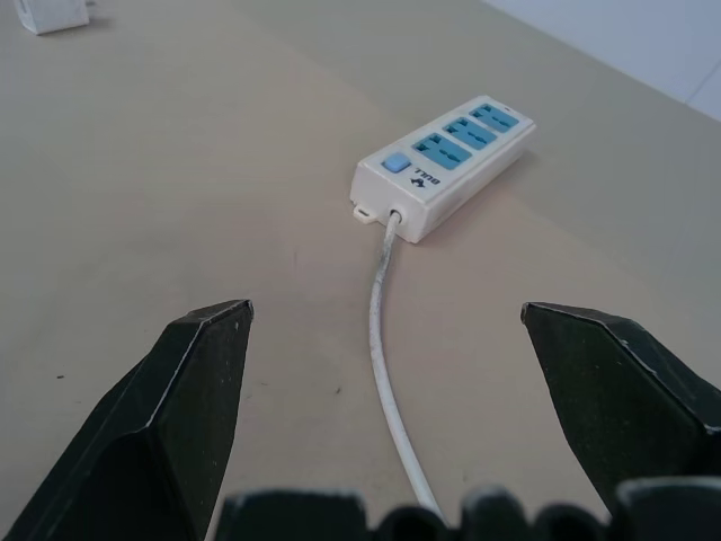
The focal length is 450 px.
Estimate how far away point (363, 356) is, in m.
0.226
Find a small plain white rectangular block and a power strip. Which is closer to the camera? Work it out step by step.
Small plain white rectangular block: pixel (38, 23), depth ~ 35.3 cm
Power strip: pixel (424, 175), depth ~ 27.5 cm
Compare the depths: 27.5 < 35.3
Answer: power strip
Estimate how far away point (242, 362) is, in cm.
9.7
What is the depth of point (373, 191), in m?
0.281
